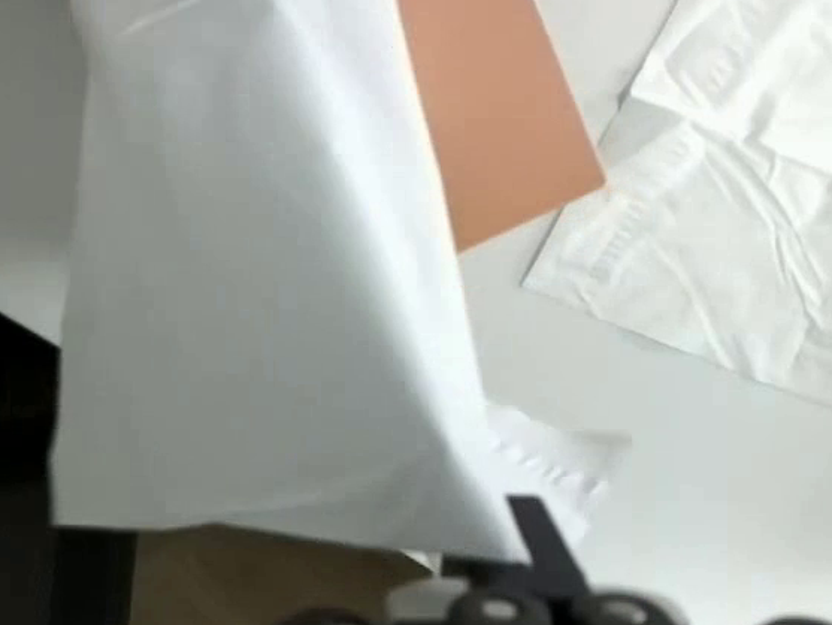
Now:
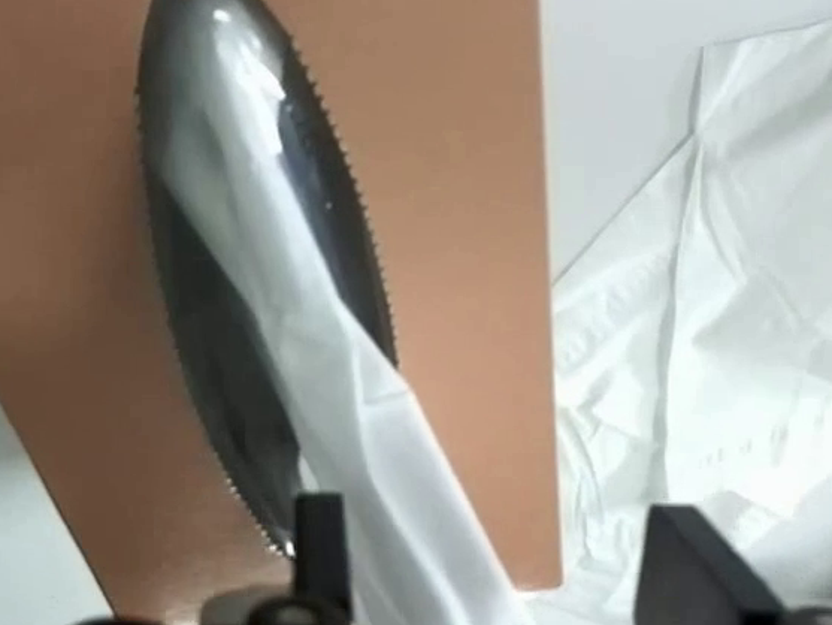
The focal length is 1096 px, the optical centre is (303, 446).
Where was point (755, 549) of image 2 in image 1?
out of view
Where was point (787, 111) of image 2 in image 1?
out of view
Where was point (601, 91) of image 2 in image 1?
out of view
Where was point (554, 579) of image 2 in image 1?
[592, 169]
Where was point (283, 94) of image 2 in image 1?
out of view
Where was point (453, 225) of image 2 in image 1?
out of view
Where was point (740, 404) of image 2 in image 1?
out of view
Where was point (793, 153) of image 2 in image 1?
out of view
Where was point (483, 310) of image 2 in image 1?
out of view
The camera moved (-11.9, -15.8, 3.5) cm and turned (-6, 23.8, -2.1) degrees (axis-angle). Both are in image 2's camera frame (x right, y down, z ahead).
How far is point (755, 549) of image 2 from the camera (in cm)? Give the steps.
Same point in image 1: out of view, so can't triangulate
Estimated depth ≈ 55.4 cm
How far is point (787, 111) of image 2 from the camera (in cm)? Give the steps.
Same point in image 1: out of view, so can't triangulate
Estimated depth ≈ 36.8 cm
